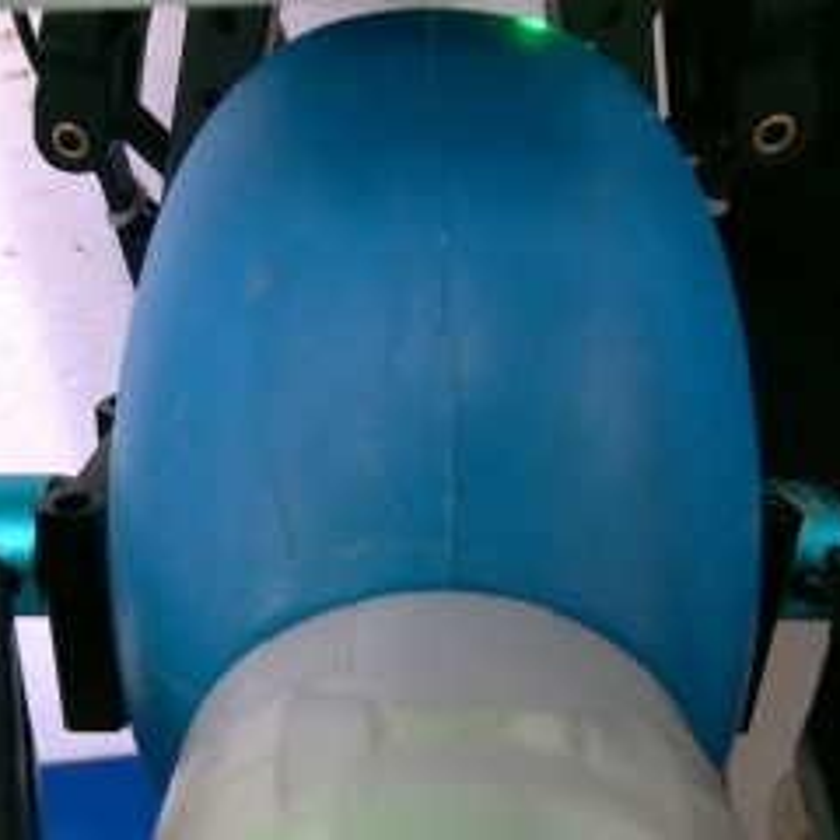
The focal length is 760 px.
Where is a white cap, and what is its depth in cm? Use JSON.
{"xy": [442, 715], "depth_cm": 5.3}
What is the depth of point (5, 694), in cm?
6.1
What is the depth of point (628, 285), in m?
0.069
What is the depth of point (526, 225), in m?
0.069
